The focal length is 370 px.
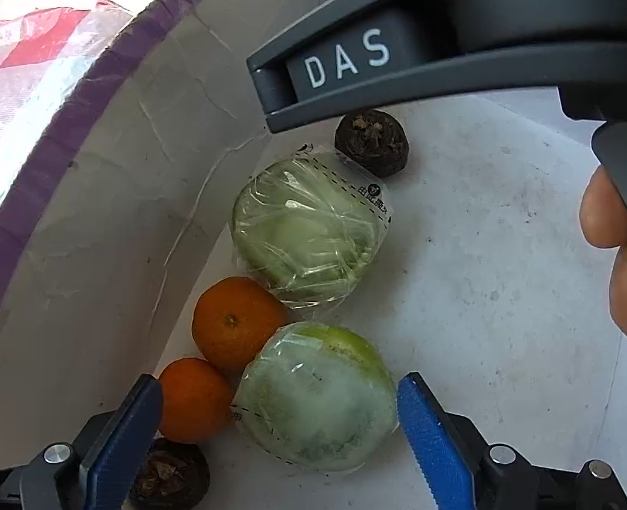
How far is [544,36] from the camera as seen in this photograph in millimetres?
30

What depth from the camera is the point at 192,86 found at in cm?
13.3

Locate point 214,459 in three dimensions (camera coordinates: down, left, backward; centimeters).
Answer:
(9.4, 4.4, -14.7)

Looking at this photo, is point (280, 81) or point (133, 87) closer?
point (280, 81)

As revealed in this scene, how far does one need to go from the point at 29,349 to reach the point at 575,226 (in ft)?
0.88

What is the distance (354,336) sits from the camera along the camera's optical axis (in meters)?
0.13

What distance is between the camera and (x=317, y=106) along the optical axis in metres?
0.07

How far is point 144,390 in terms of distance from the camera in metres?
0.09

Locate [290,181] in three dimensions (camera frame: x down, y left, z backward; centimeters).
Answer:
(-3.1, 0.9, -15.2)

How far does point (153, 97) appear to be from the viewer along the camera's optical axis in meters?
0.12

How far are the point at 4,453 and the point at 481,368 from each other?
20.0 centimetres

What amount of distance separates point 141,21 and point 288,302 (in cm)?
12.0

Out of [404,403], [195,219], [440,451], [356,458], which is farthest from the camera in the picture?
[195,219]

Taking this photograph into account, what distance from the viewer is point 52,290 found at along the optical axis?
0.307ft

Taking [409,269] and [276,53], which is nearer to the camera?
[276,53]

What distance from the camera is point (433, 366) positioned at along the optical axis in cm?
16.1

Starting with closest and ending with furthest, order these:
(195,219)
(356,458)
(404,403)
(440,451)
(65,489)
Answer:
(65,489)
(440,451)
(404,403)
(356,458)
(195,219)

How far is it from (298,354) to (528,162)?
18.6 centimetres

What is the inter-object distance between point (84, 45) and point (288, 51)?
8.9 cm

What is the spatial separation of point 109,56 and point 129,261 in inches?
3.04

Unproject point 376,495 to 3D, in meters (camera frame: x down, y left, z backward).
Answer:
(0.108, -0.031, -0.140)

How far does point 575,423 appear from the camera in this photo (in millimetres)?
144

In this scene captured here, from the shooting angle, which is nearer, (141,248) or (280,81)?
(280,81)
